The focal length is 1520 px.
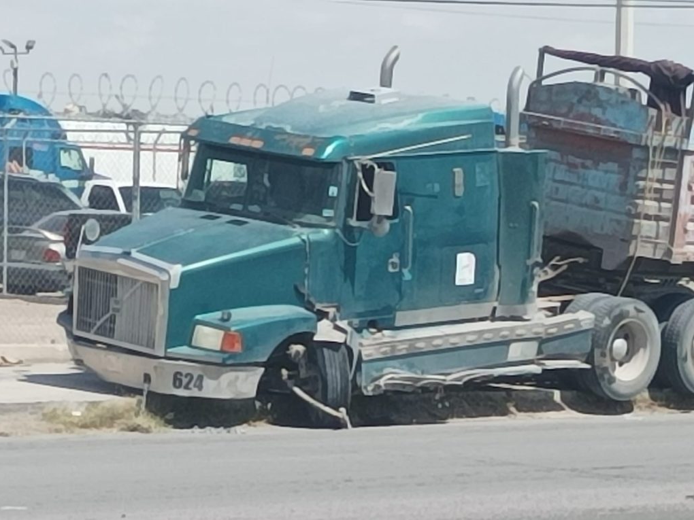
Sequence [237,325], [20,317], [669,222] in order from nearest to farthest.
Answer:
[237,325]
[669,222]
[20,317]

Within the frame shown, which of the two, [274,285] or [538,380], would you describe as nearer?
[274,285]

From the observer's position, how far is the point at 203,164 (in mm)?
13867

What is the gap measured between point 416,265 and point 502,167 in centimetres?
137

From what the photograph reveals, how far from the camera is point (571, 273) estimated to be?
16157 mm

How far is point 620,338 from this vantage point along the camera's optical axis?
48.9 feet

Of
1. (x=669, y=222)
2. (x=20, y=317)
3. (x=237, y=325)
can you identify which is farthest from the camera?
(x=20, y=317)

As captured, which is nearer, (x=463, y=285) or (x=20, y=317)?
(x=463, y=285)

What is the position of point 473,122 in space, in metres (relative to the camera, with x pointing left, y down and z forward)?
(-1.17, -1.26, 13.96)

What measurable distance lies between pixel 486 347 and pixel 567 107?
3338mm

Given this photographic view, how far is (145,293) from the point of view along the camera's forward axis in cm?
1243

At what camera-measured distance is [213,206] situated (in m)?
13.6

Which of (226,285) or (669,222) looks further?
(669,222)

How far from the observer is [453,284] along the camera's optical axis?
13.9 m

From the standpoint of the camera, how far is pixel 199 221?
13.2m

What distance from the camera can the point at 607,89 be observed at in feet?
50.8

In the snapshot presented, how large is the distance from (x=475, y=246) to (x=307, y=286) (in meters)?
1.94

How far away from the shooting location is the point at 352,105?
13945mm

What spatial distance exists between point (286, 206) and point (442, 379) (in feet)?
6.78

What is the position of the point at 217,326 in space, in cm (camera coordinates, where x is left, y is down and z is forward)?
(104, 53, 1216)

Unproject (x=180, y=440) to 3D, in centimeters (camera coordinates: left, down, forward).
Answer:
(132, 143, 1203)

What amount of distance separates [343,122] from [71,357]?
3.40m

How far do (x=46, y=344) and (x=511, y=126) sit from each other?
5.56 meters
